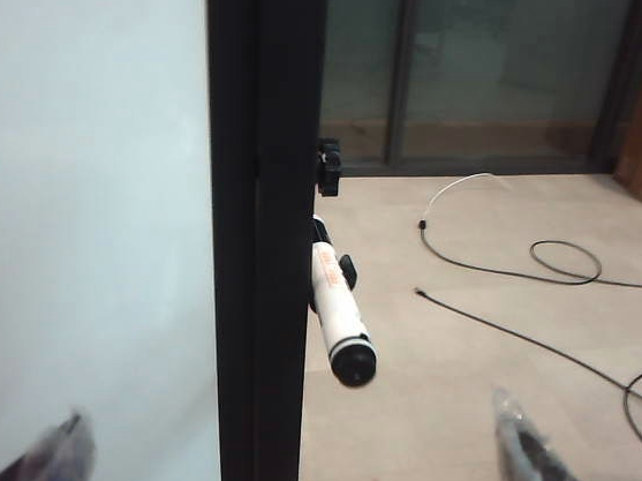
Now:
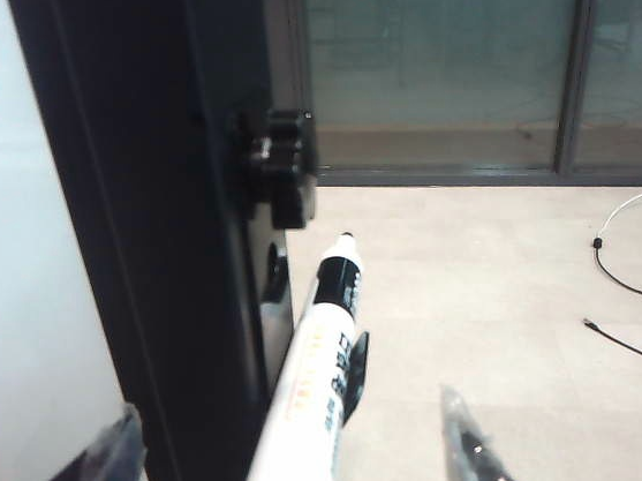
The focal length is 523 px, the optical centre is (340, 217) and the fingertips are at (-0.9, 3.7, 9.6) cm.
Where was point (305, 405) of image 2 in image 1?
[337, 283]
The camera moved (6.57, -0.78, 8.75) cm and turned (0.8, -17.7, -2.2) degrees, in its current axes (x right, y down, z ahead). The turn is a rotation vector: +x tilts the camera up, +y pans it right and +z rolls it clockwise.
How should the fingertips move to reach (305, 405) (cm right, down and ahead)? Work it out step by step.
In image 1: (337, 283)
Lens distortion: small
Corrected for the turn = (337, 283) rotated by (-0.8, 17.7, 2.2) degrees = (501, 297)
Parallax in x = 501 - 305 = 196 px
Pixels from centre = 501 - 340 = 161 px
Depth = (focal length * move right - pixels from centre * move ahead) / parallax = (523 * 6.57 - 161 * 8.75) / 196 = (3436.11 - 1408.75) / 196 = 2027.36 / 196 = 10.3 cm
Right of the camera = (x - centre x) * depth / focal length = (305 - 340) * 10.3 / 523 = -0.7 cm
Down from the camera = (y - centre y) * depth / focal length = (405 - 217) * 10.3 / 523 = 3.7 cm
From the fingertips = (right, down, depth) - fingertips = (-0.7, 3.7, 10.3) - (-0.9, 3.7, 9.6) = (0.2, 0.0, 0.7) cm
Between the fingers? maybe
